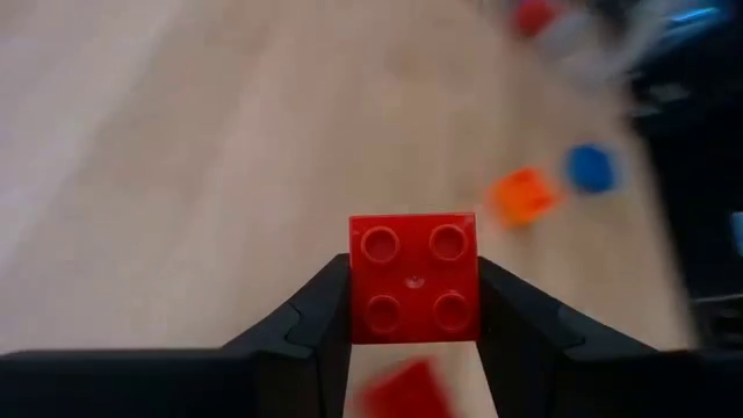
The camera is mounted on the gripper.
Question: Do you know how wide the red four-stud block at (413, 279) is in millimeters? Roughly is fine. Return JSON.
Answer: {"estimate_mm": 31}

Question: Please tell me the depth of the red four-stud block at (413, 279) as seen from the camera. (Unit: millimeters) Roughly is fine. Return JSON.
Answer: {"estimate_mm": 90}

